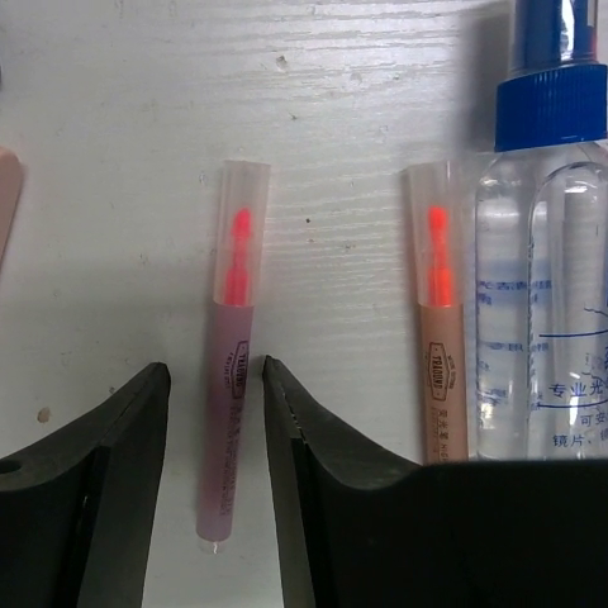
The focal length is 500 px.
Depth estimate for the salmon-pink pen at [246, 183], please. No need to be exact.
about 5 in
